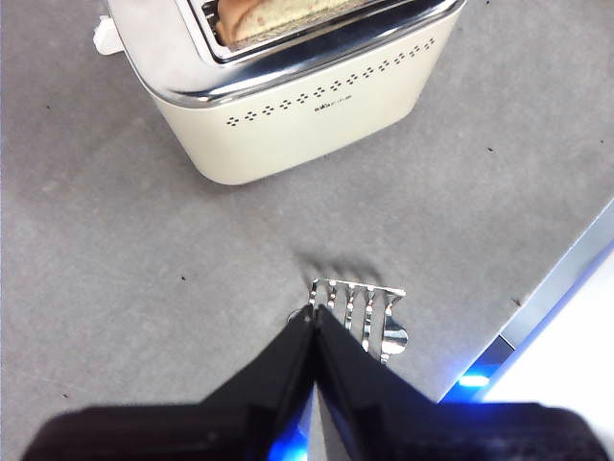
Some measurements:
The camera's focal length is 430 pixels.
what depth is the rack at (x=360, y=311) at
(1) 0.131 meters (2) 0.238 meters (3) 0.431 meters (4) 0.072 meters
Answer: 3
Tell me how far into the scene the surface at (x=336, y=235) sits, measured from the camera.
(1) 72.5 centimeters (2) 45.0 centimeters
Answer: 2
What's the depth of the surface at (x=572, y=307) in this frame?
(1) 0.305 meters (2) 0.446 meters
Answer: 2
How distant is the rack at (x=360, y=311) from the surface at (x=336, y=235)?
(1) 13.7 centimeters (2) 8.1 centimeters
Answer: 2
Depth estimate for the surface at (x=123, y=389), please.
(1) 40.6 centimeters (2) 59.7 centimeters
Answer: 1
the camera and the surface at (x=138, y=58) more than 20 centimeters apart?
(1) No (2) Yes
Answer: 2
